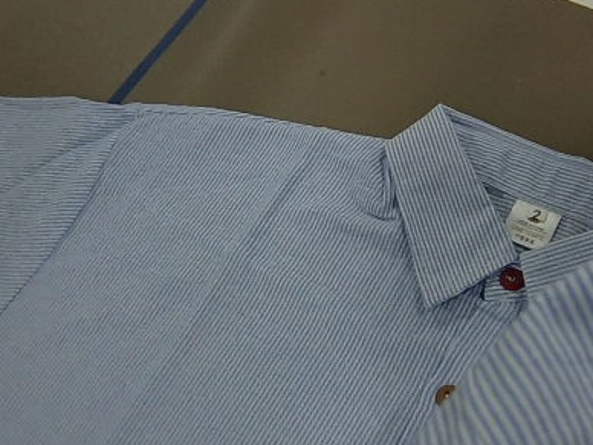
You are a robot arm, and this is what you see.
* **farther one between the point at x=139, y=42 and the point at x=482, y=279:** the point at x=139, y=42
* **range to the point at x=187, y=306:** 41.2 cm
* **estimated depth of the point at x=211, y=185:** 44.4 cm
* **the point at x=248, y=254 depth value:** 41.4 cm
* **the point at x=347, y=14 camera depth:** 47.4 cm
